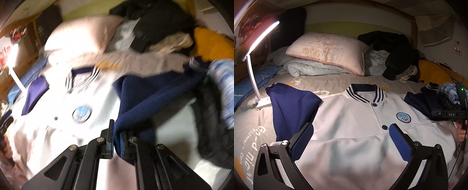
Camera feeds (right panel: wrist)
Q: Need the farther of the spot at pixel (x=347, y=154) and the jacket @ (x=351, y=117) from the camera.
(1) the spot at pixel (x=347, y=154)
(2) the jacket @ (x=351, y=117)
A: 2
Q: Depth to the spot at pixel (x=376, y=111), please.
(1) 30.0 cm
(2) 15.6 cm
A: 1
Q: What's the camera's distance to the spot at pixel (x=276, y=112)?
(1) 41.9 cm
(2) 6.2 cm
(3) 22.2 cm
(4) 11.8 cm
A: 3
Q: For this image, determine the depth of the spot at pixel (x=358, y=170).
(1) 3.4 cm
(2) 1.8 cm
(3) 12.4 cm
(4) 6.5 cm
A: 3
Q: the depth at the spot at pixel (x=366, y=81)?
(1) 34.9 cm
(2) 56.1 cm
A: 2
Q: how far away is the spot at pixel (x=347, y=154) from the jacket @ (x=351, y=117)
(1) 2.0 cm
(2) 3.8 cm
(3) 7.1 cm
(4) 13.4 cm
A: 4
